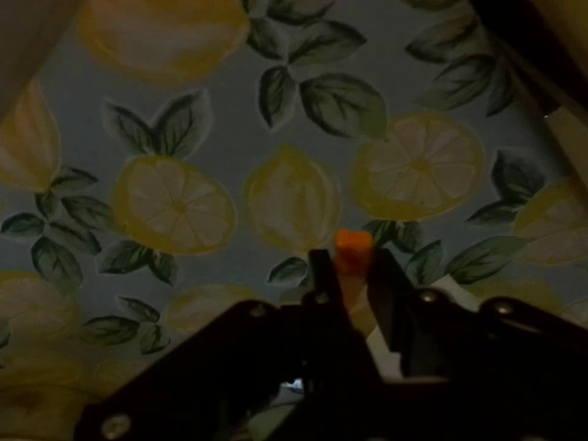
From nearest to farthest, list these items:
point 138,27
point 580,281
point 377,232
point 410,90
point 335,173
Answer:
point 138,27, point 410,90, point 335,173, point 377,232, point 580,281

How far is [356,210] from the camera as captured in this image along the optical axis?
0.288 metres

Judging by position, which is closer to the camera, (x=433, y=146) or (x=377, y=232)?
(x=433, y=146)

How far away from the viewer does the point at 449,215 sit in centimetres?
29.3

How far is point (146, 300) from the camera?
0.333 metres

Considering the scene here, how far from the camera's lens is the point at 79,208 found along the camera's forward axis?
0.282 meters

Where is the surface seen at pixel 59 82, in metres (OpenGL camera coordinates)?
(-0.124, 0.073, -0.232)

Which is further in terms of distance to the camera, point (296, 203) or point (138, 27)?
point (296, 203)

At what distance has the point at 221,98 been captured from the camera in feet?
0.786

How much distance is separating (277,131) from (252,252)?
3.61 inches

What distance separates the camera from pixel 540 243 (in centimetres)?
31.3

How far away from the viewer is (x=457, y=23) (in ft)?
0.731

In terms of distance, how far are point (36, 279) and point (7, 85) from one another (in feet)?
0.454

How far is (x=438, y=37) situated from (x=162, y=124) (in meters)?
0.151

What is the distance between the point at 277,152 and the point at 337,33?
2.82 inches

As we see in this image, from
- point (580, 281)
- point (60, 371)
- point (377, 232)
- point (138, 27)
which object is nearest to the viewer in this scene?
point (138, 27)

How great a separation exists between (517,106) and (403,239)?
0.103 metres

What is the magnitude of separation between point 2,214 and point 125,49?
0.477 ft

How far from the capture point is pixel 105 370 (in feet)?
1.264

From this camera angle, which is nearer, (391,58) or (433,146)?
(391,58)

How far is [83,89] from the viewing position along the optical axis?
234 millimetres

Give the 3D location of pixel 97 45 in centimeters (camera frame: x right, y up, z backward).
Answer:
(-9.8, 8.8, -22.1)

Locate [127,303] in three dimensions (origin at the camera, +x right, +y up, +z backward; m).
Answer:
(-0.126, -0.063, -0.335)
